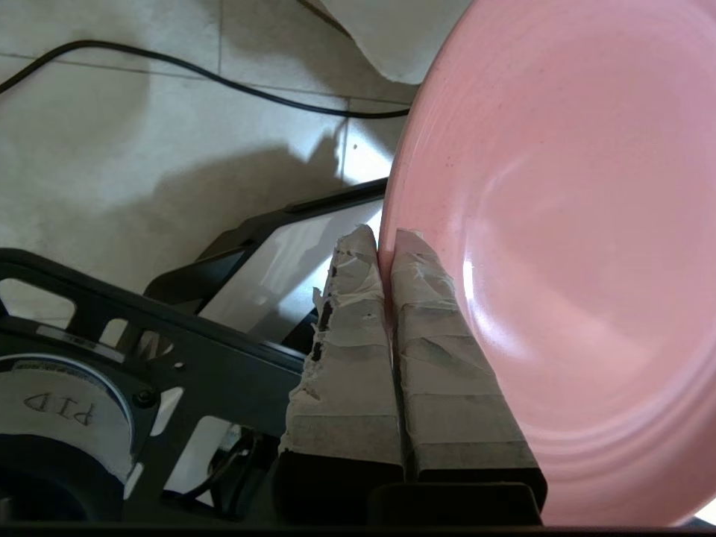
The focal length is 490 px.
What's the z-distance of the plate seen at <610, 246> from the camera?
Answer: roughly 180 millimetres
What's the z-distance of pixel <530, 191> from the camera?
Answer: roughly 165 millimetres
What's the z-distance of pixel <346, 137> from the camera?
Answer: roughly 708 millimetres
What's the z-distance of pixel <608, 27> from the camera?
Answer: roughly 156 millimetres
What's the z-distance of pixel <554, 265> from the camera?
Answer: roughly 174 millimetres
